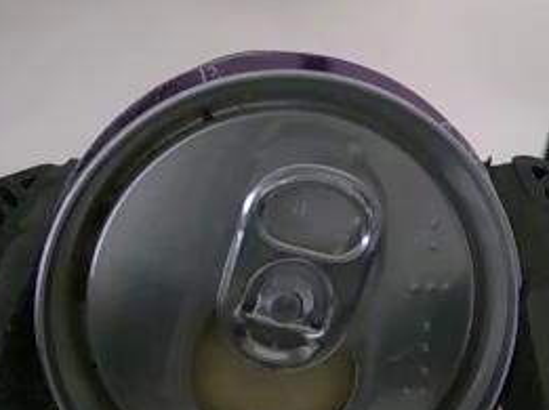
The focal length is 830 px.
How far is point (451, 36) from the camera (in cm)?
41.4
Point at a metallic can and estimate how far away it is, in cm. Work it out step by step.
Position in the image: (278, 291)
Endpoints: (36, 296), (516, 296)
Size in pixels = 516 - 36 = 480 px
Real size ≈ 5.3 cm
Depth = focal length * real size / size in pixels = 830 * 5.3 / 480 = 9.2 cm
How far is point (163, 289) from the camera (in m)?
0.093
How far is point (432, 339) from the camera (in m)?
0.095
